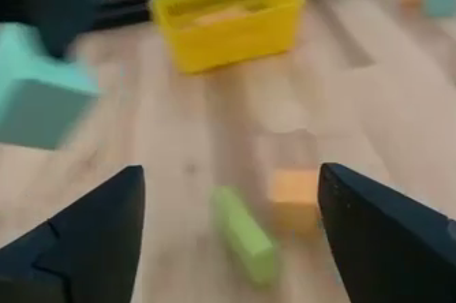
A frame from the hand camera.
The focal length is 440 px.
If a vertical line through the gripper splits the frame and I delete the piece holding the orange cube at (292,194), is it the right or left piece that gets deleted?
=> Right.
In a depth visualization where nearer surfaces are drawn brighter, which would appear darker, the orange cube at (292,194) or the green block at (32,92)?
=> The orange cube.
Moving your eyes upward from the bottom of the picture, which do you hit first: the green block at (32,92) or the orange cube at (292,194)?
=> The orange cube.
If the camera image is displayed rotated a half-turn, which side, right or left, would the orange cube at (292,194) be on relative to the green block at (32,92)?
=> Left.
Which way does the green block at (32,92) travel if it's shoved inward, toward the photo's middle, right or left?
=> Right.
